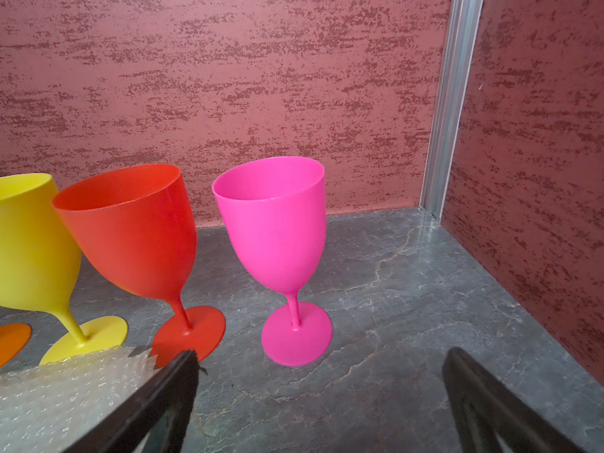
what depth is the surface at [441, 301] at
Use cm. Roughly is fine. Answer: 29
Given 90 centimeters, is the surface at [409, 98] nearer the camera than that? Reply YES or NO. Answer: YES.
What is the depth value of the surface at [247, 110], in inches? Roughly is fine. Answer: 16
